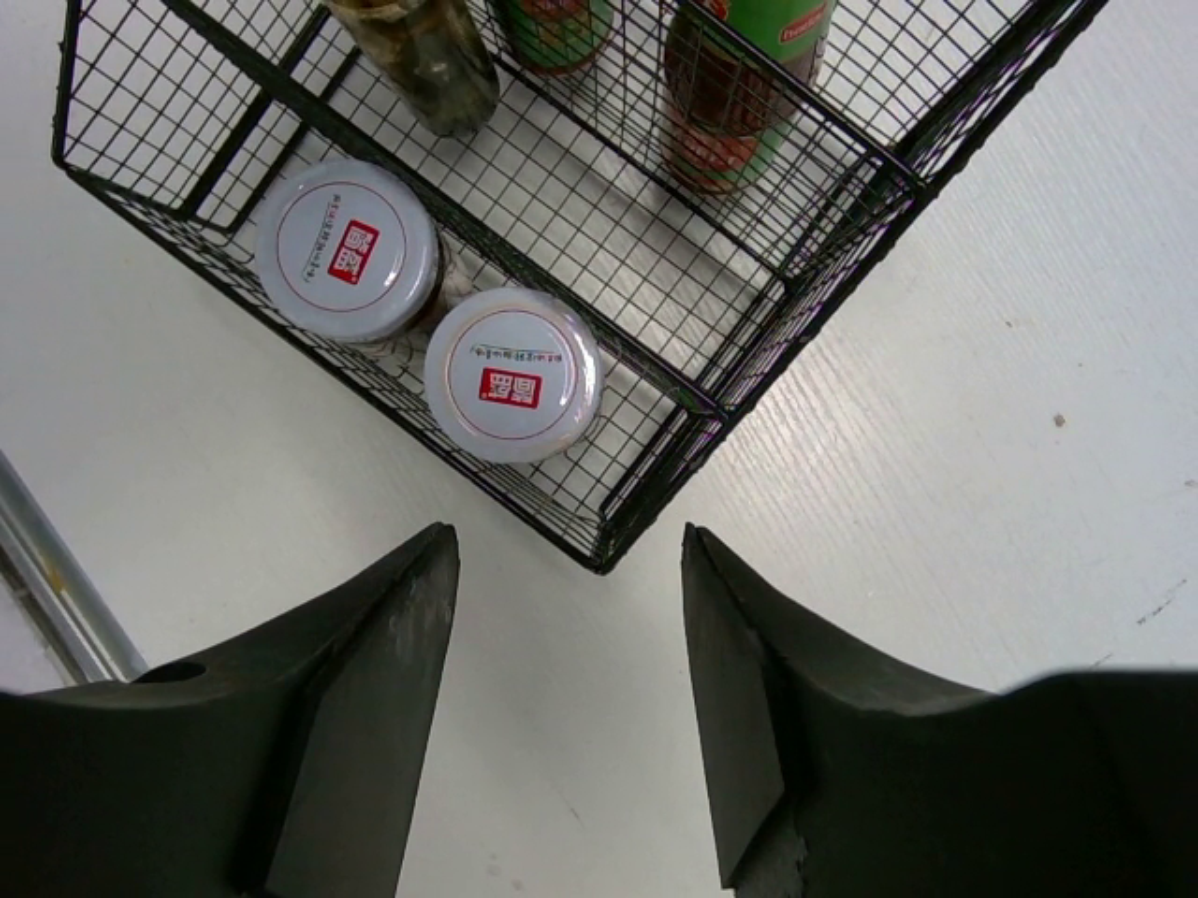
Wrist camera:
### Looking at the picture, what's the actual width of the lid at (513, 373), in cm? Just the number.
6.0

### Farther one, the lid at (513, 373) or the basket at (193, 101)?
basket

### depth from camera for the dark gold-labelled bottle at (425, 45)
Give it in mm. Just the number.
260

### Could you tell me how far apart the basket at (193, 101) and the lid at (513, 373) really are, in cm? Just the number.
26.2

